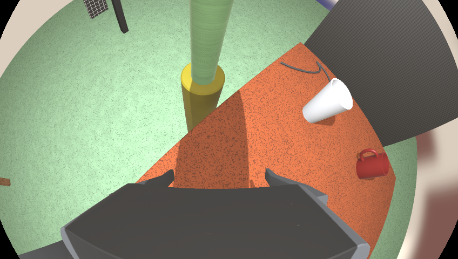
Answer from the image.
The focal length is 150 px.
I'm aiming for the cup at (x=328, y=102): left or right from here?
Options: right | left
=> right
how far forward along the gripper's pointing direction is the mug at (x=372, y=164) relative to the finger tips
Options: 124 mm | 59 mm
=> 124 mm
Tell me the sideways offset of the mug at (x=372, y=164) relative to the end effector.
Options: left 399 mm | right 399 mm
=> right 399 mm
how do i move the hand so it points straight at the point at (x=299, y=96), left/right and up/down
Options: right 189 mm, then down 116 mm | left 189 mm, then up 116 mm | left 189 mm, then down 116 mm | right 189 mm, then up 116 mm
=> right 189 mm, then up 116 mm
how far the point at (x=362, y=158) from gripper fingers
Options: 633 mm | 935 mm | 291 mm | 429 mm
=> 429 mm
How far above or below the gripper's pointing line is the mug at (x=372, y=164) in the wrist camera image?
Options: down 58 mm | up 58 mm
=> down 58 mm
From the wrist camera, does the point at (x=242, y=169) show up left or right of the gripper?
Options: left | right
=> right
